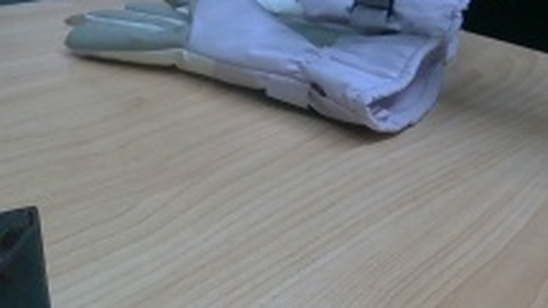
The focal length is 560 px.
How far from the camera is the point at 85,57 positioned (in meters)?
0.397

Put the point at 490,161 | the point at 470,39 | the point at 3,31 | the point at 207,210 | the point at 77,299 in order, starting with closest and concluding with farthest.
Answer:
the point at 77,299 < the point at 207,210 < the point at 490,161 < the point at 3,31 < the point at 470,39

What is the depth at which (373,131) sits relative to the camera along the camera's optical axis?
1.035ft

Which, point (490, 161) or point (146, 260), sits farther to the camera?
point (490, 161)

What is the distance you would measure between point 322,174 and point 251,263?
3.06 inches

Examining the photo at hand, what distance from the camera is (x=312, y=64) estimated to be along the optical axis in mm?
310

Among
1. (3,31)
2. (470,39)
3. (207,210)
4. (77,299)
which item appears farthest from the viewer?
(470,39)

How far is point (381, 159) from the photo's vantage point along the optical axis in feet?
0.941

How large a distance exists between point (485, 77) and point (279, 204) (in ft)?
0.771

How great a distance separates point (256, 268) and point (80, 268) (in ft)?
0.209

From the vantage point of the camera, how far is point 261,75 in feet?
1.087

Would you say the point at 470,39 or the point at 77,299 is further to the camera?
the point at 470,39

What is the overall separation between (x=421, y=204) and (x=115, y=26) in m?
0.240

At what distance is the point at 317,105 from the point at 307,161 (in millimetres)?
51

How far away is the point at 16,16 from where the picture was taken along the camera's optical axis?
0.474 meters

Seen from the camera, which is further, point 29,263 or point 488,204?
point 488,204

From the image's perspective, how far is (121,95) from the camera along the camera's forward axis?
13.37 inches

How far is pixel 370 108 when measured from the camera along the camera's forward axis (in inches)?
11.47

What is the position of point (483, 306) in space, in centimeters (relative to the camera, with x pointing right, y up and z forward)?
(7.4, -5.4, 19.1)

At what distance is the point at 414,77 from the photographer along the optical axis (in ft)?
1.074

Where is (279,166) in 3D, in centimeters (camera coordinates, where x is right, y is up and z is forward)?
(0.2, -0.7, 27.3)

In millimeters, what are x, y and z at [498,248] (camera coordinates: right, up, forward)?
(91, -39, 223)

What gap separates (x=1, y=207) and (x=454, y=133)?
23.7cm
